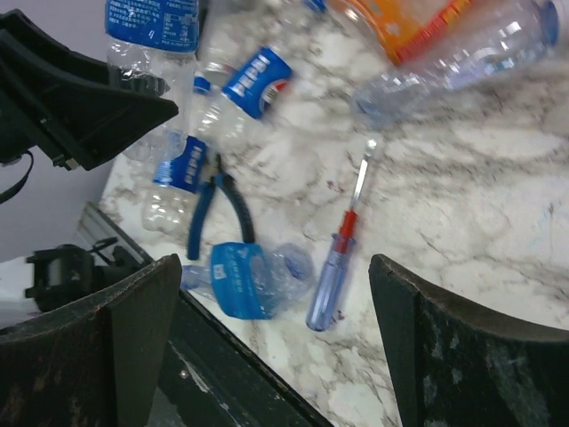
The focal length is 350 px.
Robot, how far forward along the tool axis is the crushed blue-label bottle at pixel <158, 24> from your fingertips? roughly 18.3cm
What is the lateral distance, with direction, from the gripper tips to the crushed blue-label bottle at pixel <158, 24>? 8.5cm to the left
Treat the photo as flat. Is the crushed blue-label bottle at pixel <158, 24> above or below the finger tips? above
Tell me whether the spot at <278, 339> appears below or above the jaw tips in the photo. below
